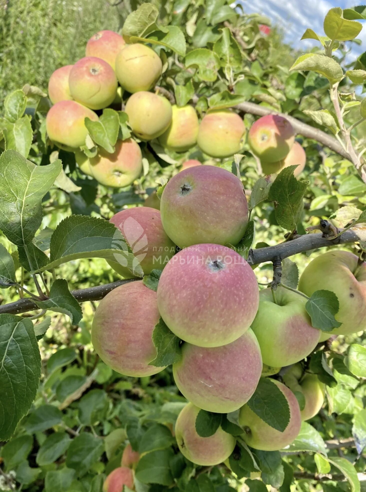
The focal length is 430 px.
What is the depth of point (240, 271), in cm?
31.1
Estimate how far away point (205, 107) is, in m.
0.687
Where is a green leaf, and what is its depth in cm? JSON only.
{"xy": [90, 243], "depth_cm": 32.2}
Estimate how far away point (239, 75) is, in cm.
71.7
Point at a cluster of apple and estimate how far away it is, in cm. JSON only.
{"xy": [150, 115], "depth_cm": 59.5}
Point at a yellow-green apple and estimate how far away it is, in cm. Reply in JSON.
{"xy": [207, 296], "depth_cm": 29.9}
